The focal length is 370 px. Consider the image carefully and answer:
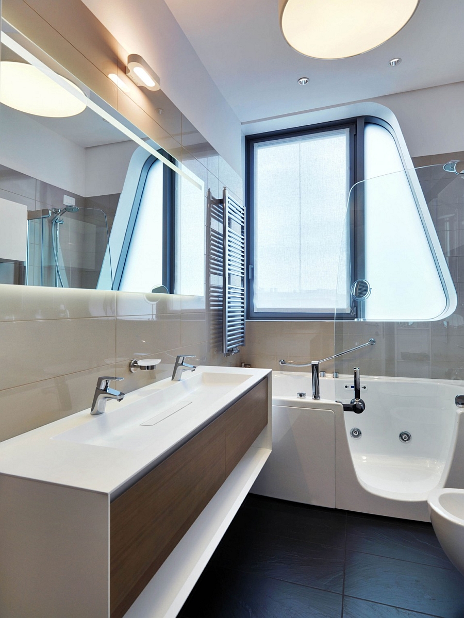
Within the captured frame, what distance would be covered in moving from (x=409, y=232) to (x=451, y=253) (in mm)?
245

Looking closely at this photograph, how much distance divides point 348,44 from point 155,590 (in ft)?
7.14

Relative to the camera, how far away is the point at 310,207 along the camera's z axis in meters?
3.20

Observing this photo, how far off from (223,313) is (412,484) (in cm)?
153

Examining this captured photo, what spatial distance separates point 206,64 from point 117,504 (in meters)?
2.60

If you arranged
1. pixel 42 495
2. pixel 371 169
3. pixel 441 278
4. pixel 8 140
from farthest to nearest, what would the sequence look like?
pixel 371 169 > pixel 441 278 > pixel 8 140 > pixel 42 495

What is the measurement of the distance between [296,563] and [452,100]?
3.12m

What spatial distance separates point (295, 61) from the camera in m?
2.39

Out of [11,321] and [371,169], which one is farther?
[371,169]

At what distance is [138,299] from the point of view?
5.39 ft

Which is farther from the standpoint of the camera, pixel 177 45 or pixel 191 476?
pixel 177 45

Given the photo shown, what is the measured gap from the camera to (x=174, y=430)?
42.5 inches

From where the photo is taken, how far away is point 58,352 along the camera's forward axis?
1198mm

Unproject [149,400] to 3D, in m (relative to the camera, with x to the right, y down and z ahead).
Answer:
(-0.33, 0.37, 1.50)

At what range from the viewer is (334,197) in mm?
3154

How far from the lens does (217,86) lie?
2658 mm

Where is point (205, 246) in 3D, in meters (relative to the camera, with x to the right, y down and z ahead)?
(-0.17, -0.41, 2.43)

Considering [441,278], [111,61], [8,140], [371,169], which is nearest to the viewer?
[8,140]

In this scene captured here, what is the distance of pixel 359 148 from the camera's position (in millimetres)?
3086

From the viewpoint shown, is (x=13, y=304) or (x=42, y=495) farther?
(x=13, y=304)

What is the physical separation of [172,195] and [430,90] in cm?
217

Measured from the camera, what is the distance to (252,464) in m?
1.90

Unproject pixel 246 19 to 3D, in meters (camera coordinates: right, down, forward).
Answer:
(0.08, -1.61, 2.07)
